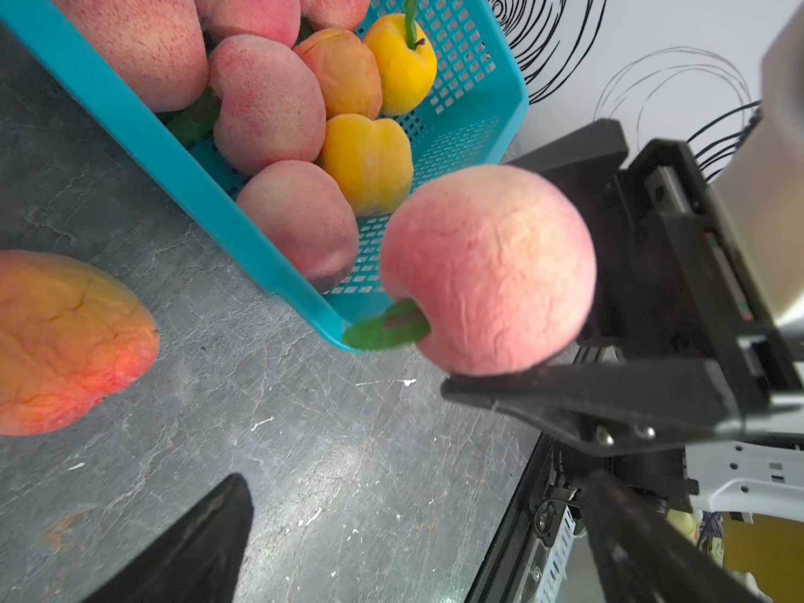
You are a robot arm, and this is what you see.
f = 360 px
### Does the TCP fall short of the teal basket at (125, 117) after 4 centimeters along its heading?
yes

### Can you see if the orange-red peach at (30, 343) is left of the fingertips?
yes

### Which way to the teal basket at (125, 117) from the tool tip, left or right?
left

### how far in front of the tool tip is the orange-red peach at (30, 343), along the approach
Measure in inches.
1.9 inches

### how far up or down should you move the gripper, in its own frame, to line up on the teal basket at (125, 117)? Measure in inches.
up: 3.1 inches

